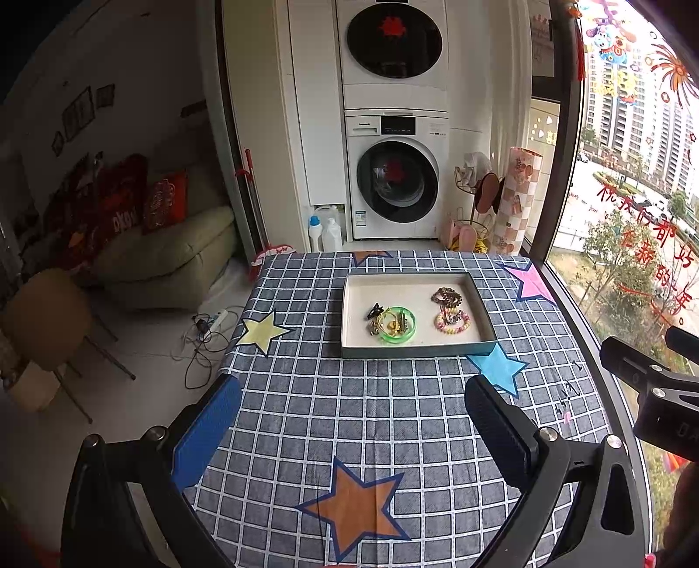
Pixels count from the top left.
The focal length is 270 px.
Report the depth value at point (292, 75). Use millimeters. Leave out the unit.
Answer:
1032
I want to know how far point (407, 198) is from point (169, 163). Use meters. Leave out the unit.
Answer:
1.601
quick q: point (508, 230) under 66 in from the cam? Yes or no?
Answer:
Yes.
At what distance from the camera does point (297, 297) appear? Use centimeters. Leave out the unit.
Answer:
60.9
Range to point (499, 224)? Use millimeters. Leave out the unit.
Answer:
1185
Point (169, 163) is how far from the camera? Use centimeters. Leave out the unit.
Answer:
135.4
